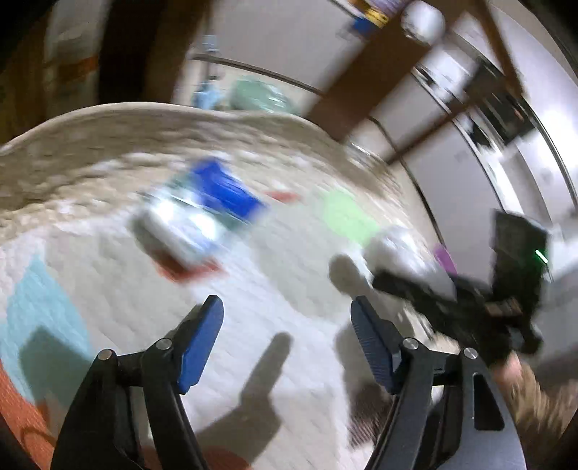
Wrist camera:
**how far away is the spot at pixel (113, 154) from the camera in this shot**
I'd say 0.110 m.

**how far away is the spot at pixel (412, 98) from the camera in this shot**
I'd say 1.641 m.

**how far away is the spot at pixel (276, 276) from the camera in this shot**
I'd say 0.166 m.

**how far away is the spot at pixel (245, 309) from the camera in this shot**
I'd say 0.142 m.

